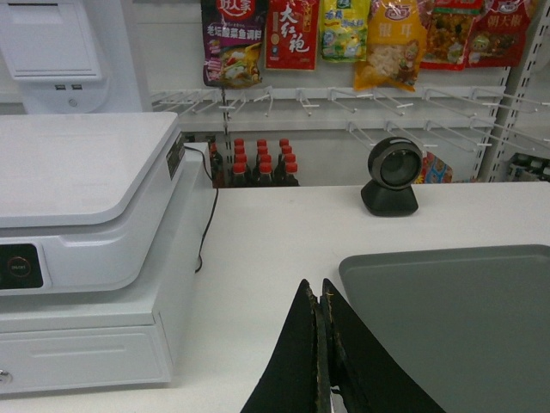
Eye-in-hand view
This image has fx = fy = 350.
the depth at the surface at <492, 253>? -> 516 millimetres
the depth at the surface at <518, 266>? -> 499 millimetres
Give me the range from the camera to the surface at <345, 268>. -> 484 millimetres
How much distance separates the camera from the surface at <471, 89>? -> 1078 millimetres
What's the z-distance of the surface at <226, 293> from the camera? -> 452 millimetres
